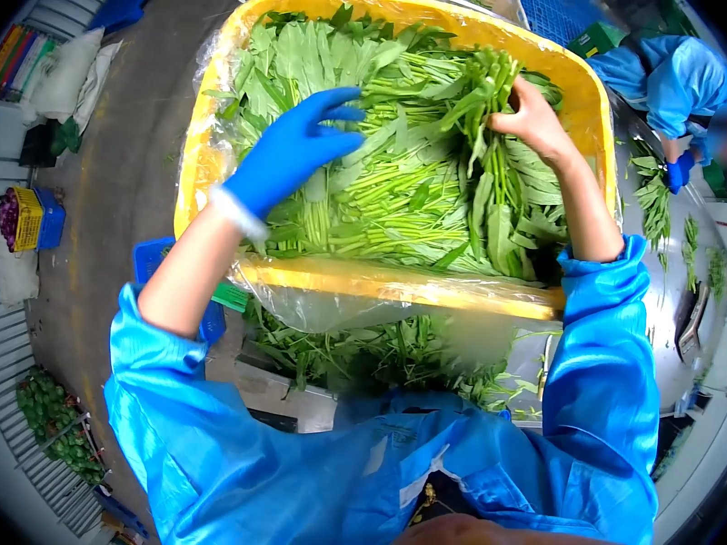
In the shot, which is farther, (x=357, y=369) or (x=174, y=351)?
(x=357, y=369)

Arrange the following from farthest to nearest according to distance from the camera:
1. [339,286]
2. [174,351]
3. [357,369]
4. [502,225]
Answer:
1. [357,369]
2. [502,225]
3. [339,286]
4. [174,351]

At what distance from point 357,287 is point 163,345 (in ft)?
0.69

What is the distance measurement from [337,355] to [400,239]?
0.945ft

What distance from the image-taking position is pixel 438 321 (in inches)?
19.59

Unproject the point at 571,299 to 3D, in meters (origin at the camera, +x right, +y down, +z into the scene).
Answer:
(0.237, 0.028, 0.252)

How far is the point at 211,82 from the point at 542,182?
510 mm

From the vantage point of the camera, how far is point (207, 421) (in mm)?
221

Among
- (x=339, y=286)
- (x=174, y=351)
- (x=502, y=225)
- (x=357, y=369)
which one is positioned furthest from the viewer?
(x=357, y=369)

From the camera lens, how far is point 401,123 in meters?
0.37

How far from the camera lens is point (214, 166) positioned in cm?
28.1

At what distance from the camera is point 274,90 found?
315 mm

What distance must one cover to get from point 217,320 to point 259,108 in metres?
1.33

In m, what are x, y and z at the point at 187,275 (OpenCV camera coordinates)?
(-0.149, 0.002, 0.204)

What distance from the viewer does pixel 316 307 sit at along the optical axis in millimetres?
289

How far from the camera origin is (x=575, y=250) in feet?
0.87

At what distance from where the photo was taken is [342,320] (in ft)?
0.94

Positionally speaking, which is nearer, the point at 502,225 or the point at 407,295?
the point at 407,295

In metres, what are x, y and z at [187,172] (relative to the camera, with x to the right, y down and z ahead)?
(-0.215, -0.125, 0.278)

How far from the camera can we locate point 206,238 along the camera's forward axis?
7.85 inches

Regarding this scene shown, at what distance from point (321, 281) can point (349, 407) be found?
350 millimetres

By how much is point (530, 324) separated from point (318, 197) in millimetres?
353

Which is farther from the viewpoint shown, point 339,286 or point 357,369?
point 357,369
